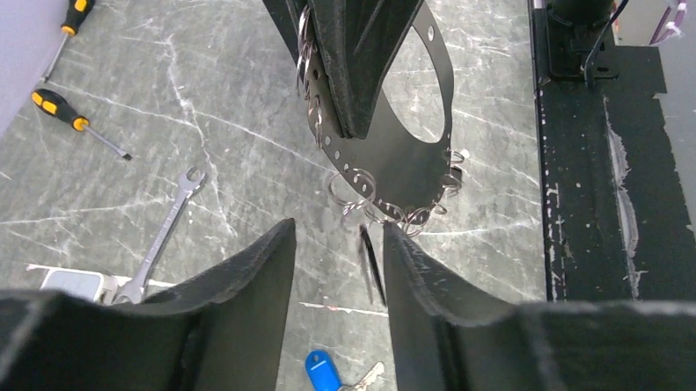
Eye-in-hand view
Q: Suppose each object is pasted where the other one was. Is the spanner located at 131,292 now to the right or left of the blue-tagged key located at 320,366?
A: Right
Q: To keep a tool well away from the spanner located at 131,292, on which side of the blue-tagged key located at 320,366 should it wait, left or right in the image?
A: Right
